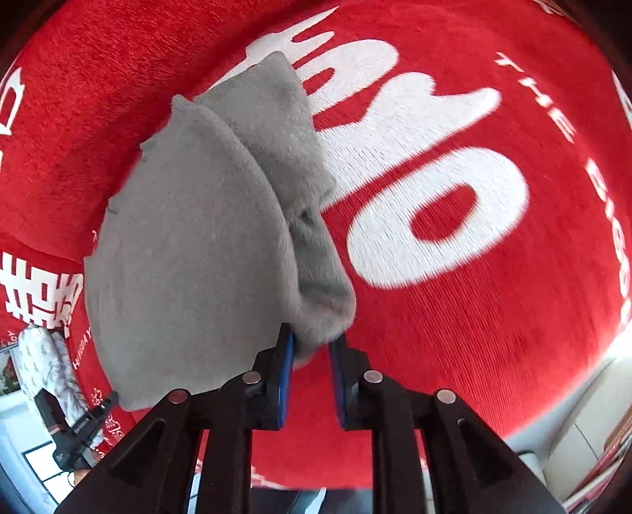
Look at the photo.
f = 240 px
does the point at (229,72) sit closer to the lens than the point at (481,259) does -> No.
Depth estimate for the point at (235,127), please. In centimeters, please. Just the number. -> 16.3
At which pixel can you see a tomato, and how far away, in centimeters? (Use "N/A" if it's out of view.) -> N/A
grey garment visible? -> Yes.
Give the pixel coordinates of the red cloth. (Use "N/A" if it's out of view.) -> (474,336)
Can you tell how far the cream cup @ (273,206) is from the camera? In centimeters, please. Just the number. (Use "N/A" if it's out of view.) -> N/A
